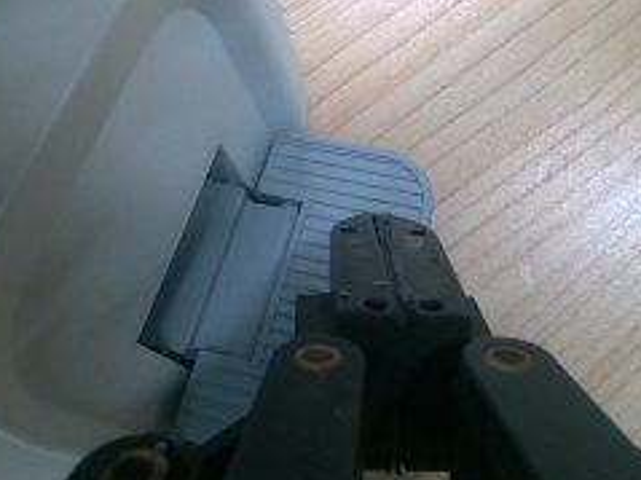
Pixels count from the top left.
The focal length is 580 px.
closer to camera (the ribbed grey pedal near [341, 181] vs pixel [344, 108])	the ribbed grey pedal near [341, 181]
farther from viewpoint pixel [119, 366] vs pixel [293, 76]	pixel [293, 76]
distance from camera to pixel [237, 41]	11 cm
more distant of pixel [229, 366] / pixel [71, 4]	pixel [229, 366]
